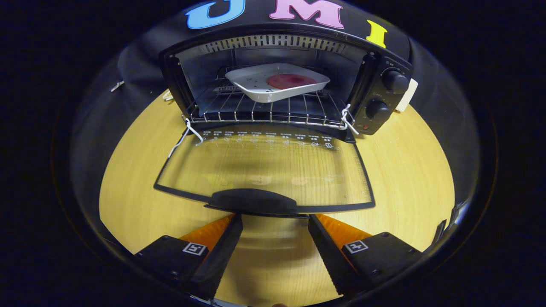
Prompt: What's the distance from my viewpoint to the spot at pixel (x=326, y=233)?
a) 5 cm
b) 10 cm
Response: b)

Prompt: Tell me how far it is between the spot at pixel (x=299, y=69) and the spot at pixel (x=274, y=185).
a) 25 cm
b) 11 cm
c) 53 cm
Response: a)

Prompt: What is the depth value of the spot at pixel (x=299, y=69)?
a) 85 cm
b) 11 cm
c) 43 cm
d) 21 cm
Response: d)

Prompt: How far is the spot at pixel (x=274, y=185) from me, looking through this camera?
a) 18 cm
b) 9 cm
Response: a)

Prompt: In this image, which is closer: the spot at pixel (x=348, y=110) or the spot at pixel (x=306, y=152)?
a) the spot at pixel (x=306, y=152)
b) the spot at pixel (x=348, y=110)
Response: b)

Prompt: What depth does the camera see the spot at pixel (x=193, y=208) at?
a) 27 cm
b) 16 cm
Response: b)

